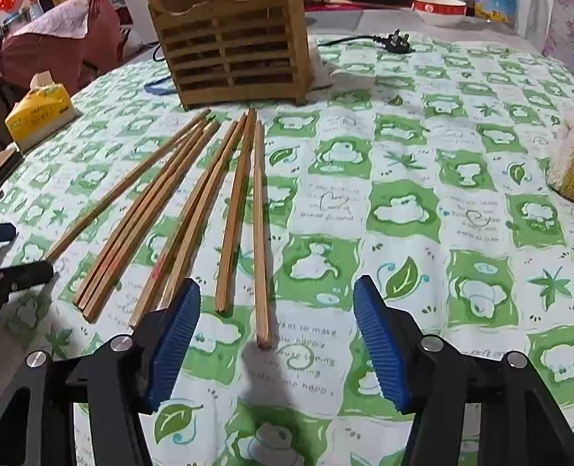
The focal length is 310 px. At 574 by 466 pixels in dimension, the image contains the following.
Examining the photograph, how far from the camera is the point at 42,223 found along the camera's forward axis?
0.222m

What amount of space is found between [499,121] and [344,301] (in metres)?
0.230

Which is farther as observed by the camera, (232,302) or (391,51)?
(391,51)

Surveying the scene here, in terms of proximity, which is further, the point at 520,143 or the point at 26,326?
the point at 520,143

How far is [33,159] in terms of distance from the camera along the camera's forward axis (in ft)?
1.051

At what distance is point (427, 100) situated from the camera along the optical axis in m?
0.255

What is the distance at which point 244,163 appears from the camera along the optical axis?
8.91 inches

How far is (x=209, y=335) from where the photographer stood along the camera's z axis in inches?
5.66

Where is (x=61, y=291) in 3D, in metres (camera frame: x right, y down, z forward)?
(-0.155, 0.045, 0.170)

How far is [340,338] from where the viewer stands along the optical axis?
13.3 cm

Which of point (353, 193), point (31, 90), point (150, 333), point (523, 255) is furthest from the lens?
point (31, 90)

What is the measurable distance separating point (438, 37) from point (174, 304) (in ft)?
1.851

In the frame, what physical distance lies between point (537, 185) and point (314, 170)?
0.563ft

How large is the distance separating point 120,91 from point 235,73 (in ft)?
0.915

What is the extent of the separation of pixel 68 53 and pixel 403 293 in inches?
76.32

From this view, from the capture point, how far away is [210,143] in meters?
0.259

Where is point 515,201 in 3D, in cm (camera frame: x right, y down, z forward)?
(15.4, -1.7, 16.4)

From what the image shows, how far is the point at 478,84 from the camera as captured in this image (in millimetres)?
270

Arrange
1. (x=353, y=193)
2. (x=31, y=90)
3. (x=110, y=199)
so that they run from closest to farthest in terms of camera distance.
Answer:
(x=353, y=193)
(x=110, y=199)
(x=31, y=90)

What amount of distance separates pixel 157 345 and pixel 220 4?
276mm

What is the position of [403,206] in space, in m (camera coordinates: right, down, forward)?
(0.071, -0.015, 0.177)

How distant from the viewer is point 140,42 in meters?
2.175
